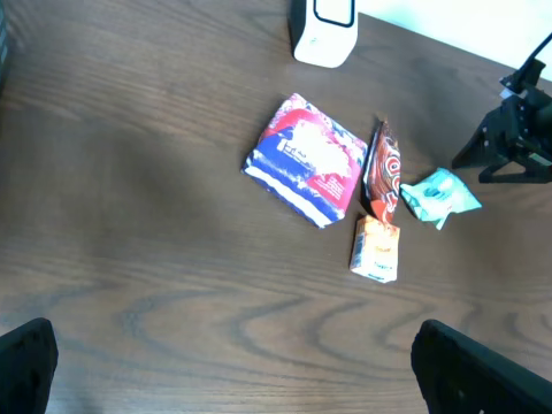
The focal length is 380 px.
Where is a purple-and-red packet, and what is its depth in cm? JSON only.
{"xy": [306, 156], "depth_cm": 45.0}
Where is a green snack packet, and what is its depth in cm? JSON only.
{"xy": [439, 197], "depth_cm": 51.5}
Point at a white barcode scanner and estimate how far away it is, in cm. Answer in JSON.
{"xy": [324, 18], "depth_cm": 53.3}
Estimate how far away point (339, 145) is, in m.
0.465
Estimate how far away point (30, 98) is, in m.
0.417
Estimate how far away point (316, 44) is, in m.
0.548
